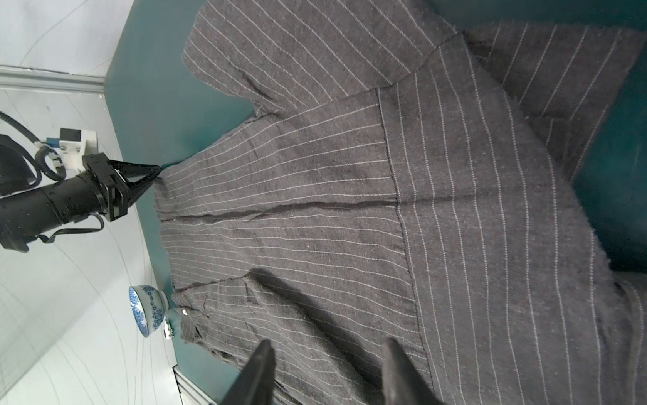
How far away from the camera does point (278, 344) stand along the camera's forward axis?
32.5 cm

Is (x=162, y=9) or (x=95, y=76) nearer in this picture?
(x=162, y=9)

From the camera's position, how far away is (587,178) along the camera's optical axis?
5.06 inches

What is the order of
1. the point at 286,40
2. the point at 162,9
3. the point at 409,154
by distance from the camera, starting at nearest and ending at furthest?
the point at 409,154 < the point at 286,40 < the point at 162,9

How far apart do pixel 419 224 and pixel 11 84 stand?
83.2 cm

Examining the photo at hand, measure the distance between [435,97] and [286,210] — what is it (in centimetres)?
16.9

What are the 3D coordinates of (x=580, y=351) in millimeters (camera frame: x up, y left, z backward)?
(-73, -133, -134)

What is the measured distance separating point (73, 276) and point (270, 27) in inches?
28.55

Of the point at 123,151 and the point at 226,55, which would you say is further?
the point at 123,151

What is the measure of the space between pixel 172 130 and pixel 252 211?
23.0 cm

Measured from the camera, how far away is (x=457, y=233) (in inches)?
6.61

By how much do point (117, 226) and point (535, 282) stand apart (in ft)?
2.682

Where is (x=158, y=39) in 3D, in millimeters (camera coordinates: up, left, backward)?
(237, 259, -405)

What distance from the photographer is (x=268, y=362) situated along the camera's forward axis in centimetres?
8.3

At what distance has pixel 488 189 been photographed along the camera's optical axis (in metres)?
0.153

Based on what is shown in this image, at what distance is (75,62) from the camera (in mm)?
573

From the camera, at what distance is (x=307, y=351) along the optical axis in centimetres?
26.5

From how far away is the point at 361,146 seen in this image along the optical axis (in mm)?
204

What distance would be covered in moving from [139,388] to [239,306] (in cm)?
57.7

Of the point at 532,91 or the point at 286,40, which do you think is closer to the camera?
the point at 532,91

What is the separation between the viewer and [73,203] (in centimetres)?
35.5

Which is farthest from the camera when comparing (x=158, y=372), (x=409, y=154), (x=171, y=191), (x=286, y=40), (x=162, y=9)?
(x=158, y=372)

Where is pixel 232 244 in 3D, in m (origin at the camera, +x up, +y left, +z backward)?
(-0.056, 0.127, -0.358)
